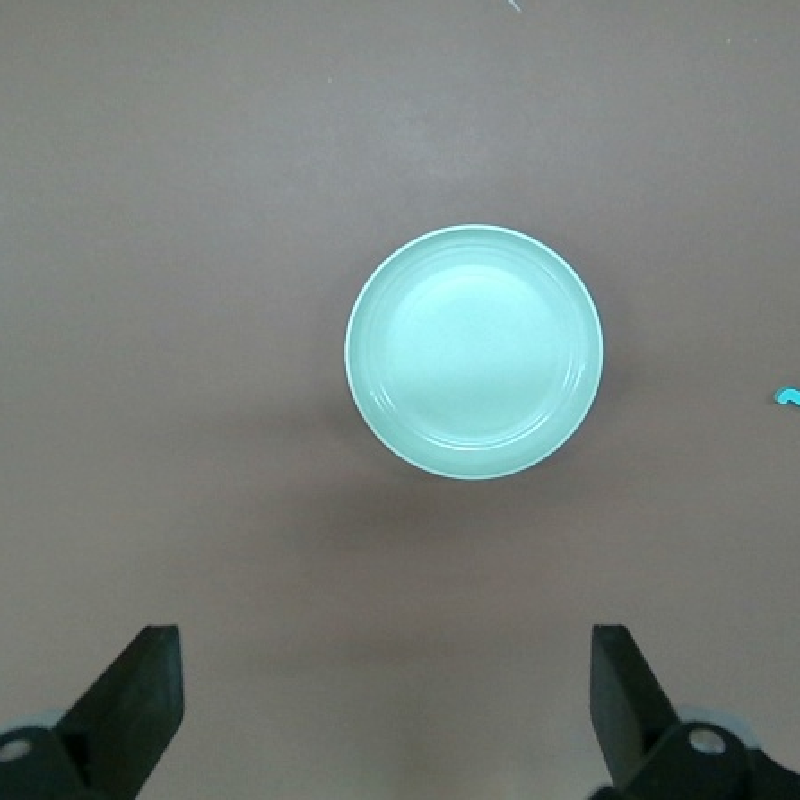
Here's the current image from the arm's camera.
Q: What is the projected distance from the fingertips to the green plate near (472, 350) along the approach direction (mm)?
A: 394 mm
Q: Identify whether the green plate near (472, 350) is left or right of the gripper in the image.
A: Right
